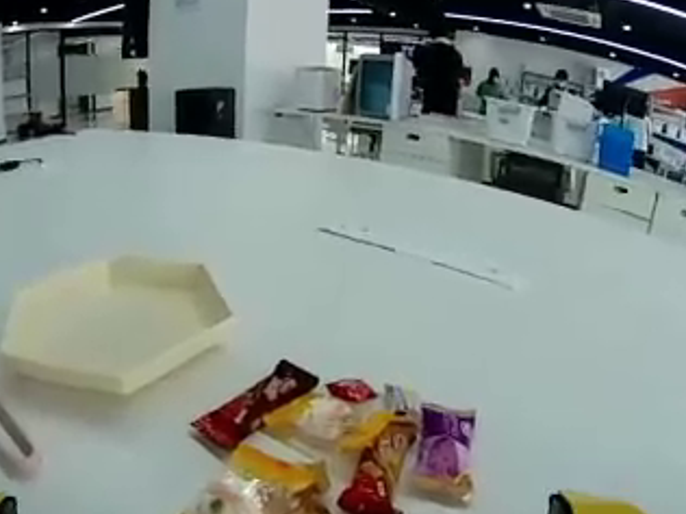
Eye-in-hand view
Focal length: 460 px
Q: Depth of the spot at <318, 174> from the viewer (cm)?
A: 104.6 centimetres
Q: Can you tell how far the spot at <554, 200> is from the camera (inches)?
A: 122.3 inches
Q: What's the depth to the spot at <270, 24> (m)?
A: 2.935 metres
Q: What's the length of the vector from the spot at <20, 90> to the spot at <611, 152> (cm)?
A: 688.4 centimetres
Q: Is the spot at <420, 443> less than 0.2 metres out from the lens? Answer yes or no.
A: no
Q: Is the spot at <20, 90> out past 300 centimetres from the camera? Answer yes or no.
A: yes
